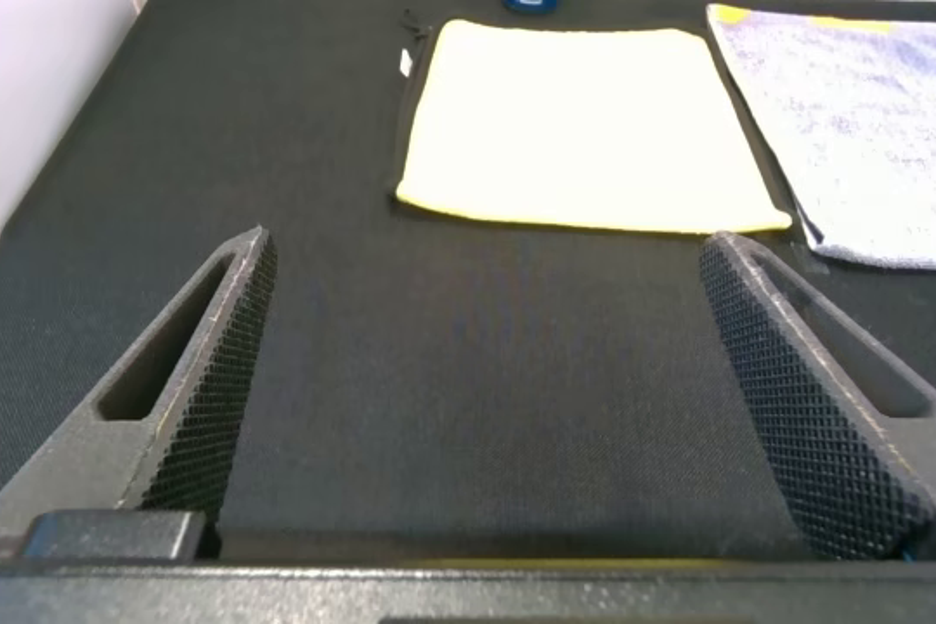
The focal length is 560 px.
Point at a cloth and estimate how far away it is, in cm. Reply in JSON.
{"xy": [567, 127], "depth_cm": 50.0}
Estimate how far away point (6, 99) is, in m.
0.436
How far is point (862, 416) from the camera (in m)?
0.076
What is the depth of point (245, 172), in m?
0.464
